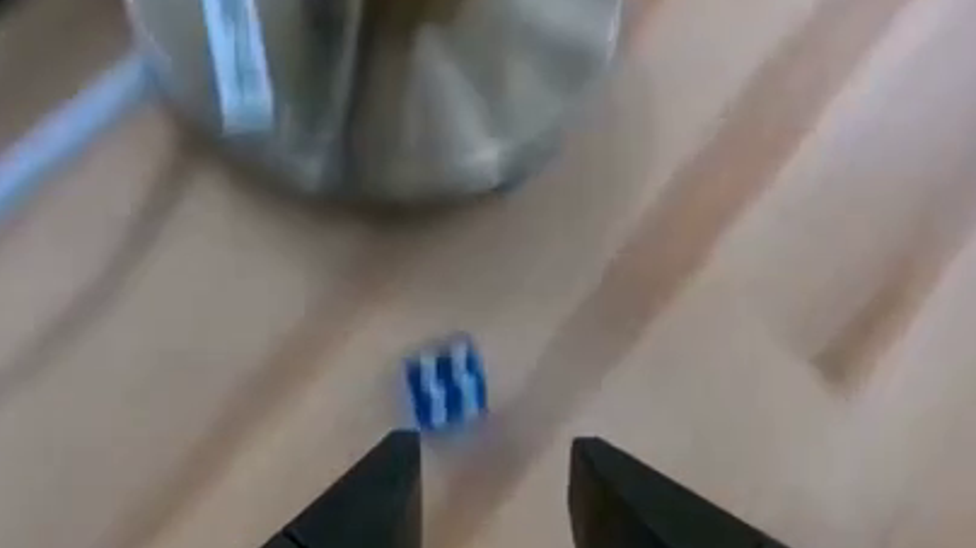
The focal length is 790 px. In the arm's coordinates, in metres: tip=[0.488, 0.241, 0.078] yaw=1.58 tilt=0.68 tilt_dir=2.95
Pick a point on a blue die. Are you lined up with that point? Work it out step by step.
Blue die: at (445, 368)
Where the gripper would land if it went straight down: (445, 515)
Gap right in the picture ≈ -0.002 m
Gap up in the picture ≈ 0.027 m
Picture right, in the arm's axes = (cos(yaw), sin(yaw)) = (cos(1.58), sin(1.58)) = (-0.009, 1.000)
Picture up, in the arm's axes = (-sin(yaw), cos(yaw)) = (-1.000, -0.009)
Move = gap right × picture right + gap up × picture up = -0.002 × (-0.009, 1.000) + 0.027 × (-1.000, -0.009) = (-0.027, -0.002) m
Goal = tip + move = (0.488, 0.241) + (-0.027, -0.002) = (0.461, 0.239) m
Length of the move = √((-0.027)² + (-0.002)²) = 0.027 m
Lined up (within 0.02 m)? 0.027 ≥ 0.02, so no
